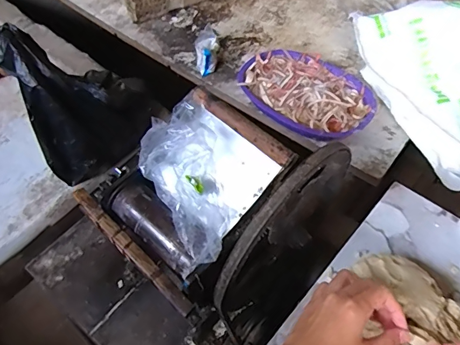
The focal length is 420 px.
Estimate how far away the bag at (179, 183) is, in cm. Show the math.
Opposite edges: (150, 128), (220, 251)
Actual size: about 18.5 cm
Apparent size = sqrt((220 - 150)^2 + (251 - 128)^2) = 142 px
Distance from the camera = focal length * actual size / apparent size = 420 * 18.5 / 142 = 54.7 cm
